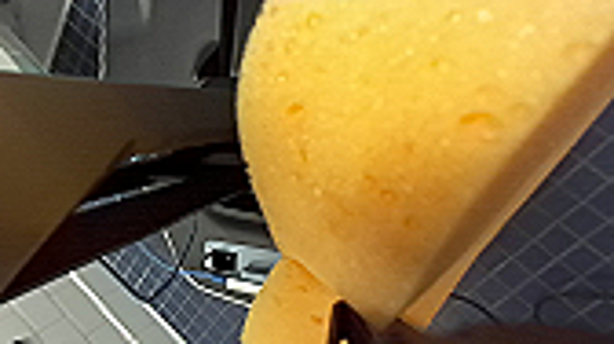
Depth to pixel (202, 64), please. 43.1cm, roughly.
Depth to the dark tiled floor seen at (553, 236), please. 62.0cm, roughly.
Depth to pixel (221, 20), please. 43.9cm, roughly.
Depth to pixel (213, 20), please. 44.1cm, roughly.
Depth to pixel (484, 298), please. 68.9cm, roughly.
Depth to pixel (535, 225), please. 62.9cm, roughly.
